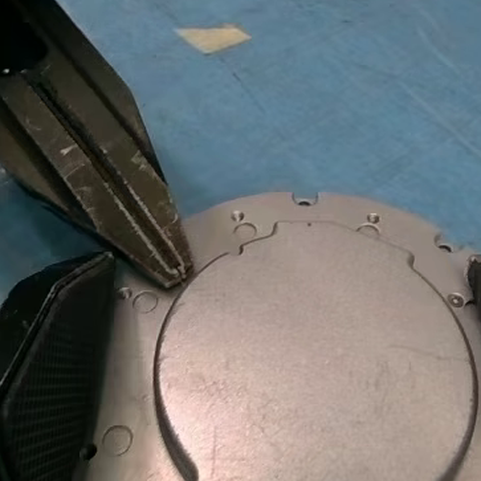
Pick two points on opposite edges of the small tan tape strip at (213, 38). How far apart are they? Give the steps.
Actual size ≈ 3.0 cm
Opposite edges: (184, 41), (250, 36)
Apparent size = sqrt((250 - 184)^2 + (41 - 36)^2) = 66 px
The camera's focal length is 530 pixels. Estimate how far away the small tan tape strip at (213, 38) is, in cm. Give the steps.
Distance = focal length * actual size / apparent size = 530 * 3.0 / 66 = 24.1 cm
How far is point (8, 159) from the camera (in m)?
0.11
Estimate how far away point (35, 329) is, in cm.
6.9
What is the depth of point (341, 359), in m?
0.09
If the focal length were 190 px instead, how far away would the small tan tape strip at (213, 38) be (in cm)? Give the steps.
Distance = focal length * actual size / apparent size = 190 * 3.0 / 66 = 8.6 cm
